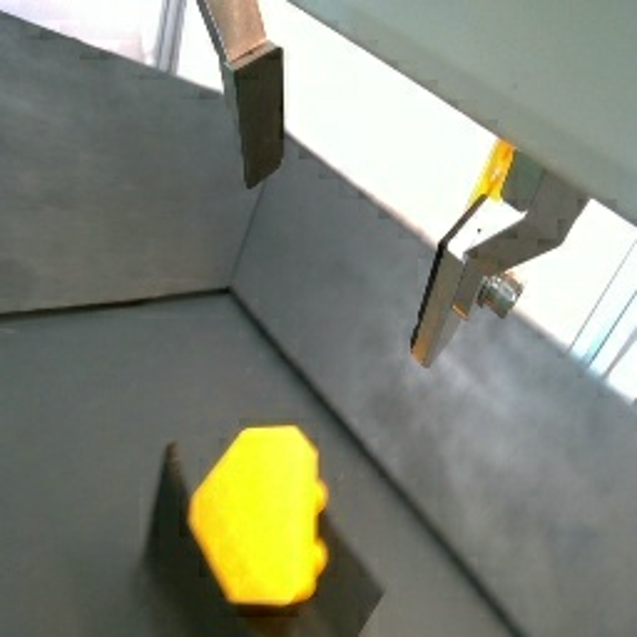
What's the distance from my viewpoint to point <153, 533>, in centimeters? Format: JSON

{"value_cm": 24}

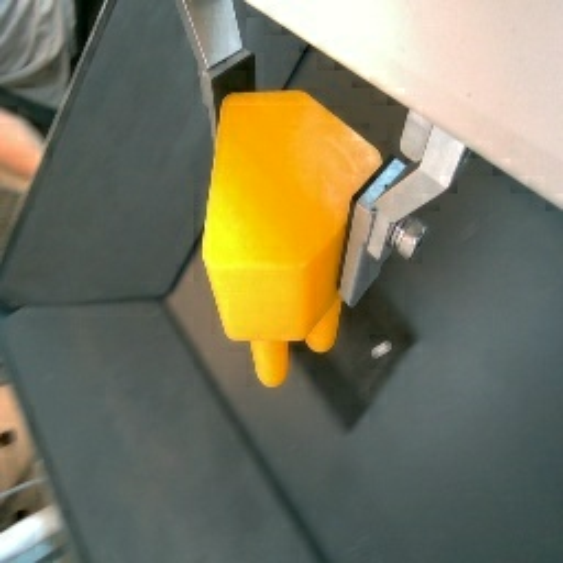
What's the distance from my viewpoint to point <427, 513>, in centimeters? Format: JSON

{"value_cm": 37}

